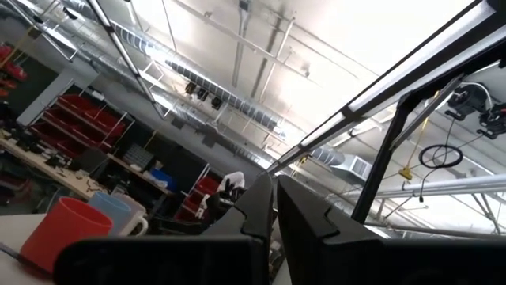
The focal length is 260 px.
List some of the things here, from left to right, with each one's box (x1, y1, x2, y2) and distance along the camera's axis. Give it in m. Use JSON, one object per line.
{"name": "red storage bin", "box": [3, 62, 28, 82], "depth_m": 3.409}
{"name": "red storage bin", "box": [21, 197, 112, 273], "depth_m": 0.356}
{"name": "red storage bin", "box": [31, 123, 68, 147], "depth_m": 4.173}
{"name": "red storage bin", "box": [43, 108, 80, 131], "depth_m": 4.327}
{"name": "red storage bin", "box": [55, 139, 86, 159], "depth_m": 4.186}
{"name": "red storage bin", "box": [57, 94, 100, 116], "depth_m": 4.465}
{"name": "silver ventilation duct", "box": [60, 0, 346, 168], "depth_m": 3.934}
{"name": "red storage bin", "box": [71, 125, 111, 151], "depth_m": 4.347}
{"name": "black computer monitor", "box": [73, 147, 108, 179], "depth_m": 3.557}
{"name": "red storage bin", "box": [84, 110, 126, 137], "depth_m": 4.496}
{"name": "blue mug", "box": [88, 192, 132, 235], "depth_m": 0.497}
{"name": "blue plastic container", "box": [150, 169, 177, 192], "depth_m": 4.419}
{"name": "red storage bin", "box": [184, 192, 203, 207], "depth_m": 4.443}

